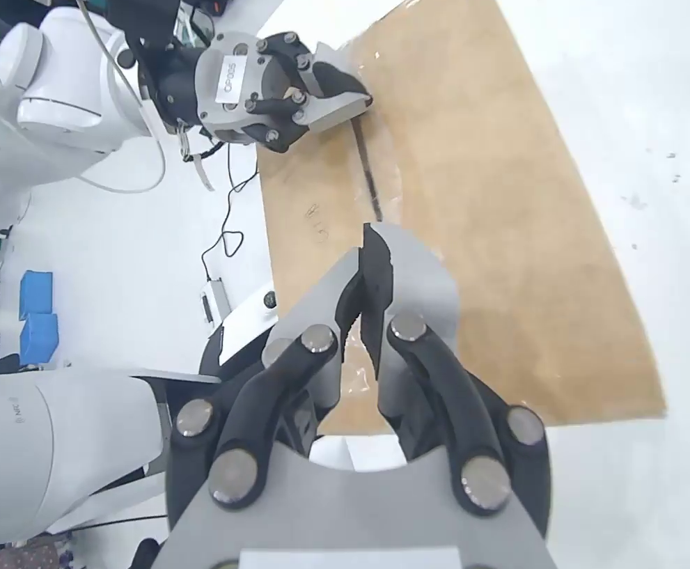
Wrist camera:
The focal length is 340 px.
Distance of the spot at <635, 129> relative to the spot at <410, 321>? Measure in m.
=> 0.336
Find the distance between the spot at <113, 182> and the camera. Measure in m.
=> 2.485
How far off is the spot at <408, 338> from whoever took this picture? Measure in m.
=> 0.083
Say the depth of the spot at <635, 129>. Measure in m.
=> 0.259
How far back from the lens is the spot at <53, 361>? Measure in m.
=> 2.969
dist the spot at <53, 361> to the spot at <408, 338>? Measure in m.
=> 3.895
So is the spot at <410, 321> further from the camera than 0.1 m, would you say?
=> no
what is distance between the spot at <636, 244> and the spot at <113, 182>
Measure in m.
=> 3.073
